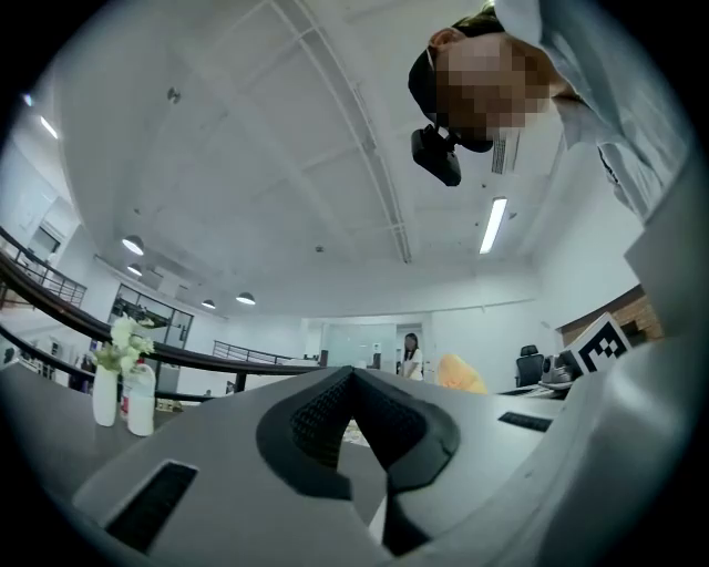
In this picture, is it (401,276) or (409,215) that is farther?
(401,276)

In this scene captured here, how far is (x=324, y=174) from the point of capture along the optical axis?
2305mm

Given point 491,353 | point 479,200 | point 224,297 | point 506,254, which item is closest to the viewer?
point 479,200

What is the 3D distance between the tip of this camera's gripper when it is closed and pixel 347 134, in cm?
254.7

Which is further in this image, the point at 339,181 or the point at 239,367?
the point at 339,181

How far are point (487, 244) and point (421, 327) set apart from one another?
11.586 feet

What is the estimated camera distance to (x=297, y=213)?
3.03 m

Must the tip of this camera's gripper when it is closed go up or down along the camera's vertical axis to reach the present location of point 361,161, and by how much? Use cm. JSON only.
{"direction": "up", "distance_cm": 178.2}

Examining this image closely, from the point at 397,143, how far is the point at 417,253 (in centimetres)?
230.3

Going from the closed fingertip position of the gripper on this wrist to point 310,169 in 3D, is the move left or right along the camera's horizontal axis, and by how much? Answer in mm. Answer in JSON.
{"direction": "left", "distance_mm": 675}

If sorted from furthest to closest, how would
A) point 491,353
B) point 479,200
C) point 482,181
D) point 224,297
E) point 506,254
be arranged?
point 224,297 > point 506,254 > point 491,353 > point 479,200 > point 482,181

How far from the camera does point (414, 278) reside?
3667 millimetres

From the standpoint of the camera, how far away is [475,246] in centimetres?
316.6

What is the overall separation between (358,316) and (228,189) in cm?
378.1

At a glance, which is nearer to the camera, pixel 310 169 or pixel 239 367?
pixel 239 367

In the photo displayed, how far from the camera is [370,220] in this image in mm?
3123

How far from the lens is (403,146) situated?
5.727 ft

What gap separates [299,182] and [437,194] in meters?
2.19

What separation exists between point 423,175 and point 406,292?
2375 millimetres

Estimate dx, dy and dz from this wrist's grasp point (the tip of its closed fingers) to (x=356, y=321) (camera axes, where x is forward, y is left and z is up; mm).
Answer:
(5506, -56, -1305)

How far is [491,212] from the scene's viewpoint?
1.78 meters

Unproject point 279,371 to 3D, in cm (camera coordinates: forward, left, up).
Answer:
(105.4, 53.3, -64.2)

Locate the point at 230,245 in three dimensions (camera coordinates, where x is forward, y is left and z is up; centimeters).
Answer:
(380.2, 327.8, 98.3)

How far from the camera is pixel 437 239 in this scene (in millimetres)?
3209

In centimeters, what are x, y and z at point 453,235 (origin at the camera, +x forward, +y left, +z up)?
(301.3, -200.2, 94.6)

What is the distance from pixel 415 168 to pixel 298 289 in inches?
162.86

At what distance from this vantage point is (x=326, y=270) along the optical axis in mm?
4633
